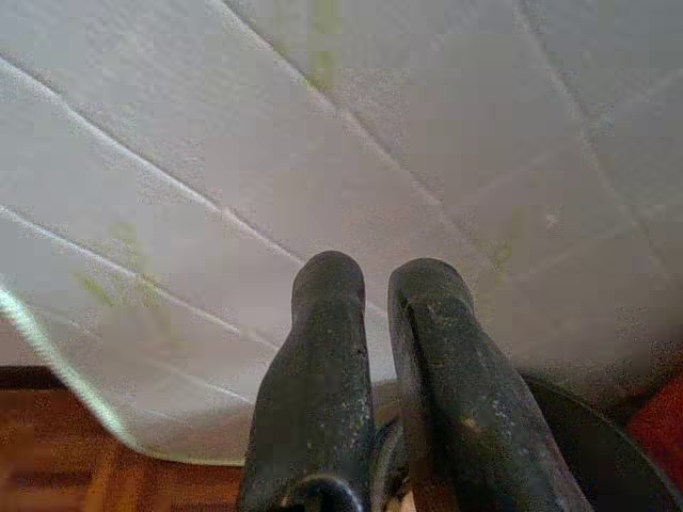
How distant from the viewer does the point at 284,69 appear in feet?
0.744

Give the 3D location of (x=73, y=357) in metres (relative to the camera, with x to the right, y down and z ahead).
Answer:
(-0.273, 0.104, 0.437)

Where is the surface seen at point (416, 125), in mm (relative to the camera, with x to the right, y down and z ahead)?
(44, -78, 255)

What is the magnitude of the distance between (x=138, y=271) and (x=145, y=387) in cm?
21.2

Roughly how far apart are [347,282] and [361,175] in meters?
0.203

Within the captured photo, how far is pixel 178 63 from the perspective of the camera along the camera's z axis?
22.3 centimetres

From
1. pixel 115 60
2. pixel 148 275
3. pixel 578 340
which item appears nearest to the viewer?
pixel 115 60

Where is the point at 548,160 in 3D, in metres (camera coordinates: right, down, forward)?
(0.135, -0.062, 0.279)

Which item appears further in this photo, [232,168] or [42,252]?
[42,252]

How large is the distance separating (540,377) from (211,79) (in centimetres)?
47.9

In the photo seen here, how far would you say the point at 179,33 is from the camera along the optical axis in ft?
0.694

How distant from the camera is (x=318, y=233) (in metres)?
0.318

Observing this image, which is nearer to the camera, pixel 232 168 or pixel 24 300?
pixel 232 168

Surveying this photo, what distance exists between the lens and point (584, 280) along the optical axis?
37.9cm

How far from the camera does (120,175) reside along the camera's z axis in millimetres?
273

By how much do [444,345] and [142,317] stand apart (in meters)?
0.381

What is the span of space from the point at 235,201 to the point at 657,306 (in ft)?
1.339

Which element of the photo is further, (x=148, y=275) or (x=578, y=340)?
(x=578, y=340)

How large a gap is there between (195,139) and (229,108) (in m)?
0.031

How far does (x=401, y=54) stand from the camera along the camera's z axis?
224 millimetres

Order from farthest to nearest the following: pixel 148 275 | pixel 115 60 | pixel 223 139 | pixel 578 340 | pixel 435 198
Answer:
pixel 578 340 → pixel 148 275 → pixel 435 198 → pixel 223 139 → pixel 115 60

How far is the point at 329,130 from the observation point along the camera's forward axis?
0.255 metres

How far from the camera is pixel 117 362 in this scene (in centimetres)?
44.6
